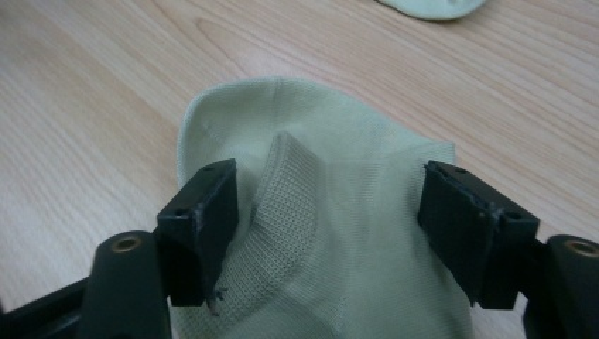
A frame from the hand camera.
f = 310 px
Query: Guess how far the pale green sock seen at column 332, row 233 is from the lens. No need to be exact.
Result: 9 centimetres
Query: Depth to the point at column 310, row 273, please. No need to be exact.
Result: 8 centimetres
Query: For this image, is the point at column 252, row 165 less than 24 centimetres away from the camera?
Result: yep
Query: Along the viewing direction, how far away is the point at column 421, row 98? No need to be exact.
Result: 13 centimetres
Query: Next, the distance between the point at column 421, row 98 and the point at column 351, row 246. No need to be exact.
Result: 8 centimetres
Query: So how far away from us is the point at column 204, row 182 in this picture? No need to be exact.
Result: 8 centimetres
